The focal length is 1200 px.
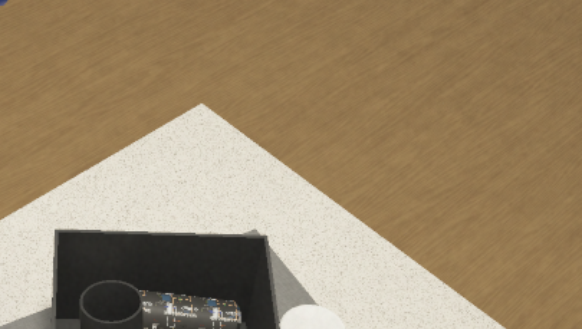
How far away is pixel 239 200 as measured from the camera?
175.6 cm

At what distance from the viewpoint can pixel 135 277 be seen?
1.50 meters

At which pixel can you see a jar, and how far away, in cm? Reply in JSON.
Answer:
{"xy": [190, 321], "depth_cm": 145.2}

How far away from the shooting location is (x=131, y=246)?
145.6 cm

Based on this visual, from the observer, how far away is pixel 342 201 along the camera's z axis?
2.87m

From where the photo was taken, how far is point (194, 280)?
4.968 ft

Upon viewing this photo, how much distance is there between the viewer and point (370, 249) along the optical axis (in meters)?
1.73
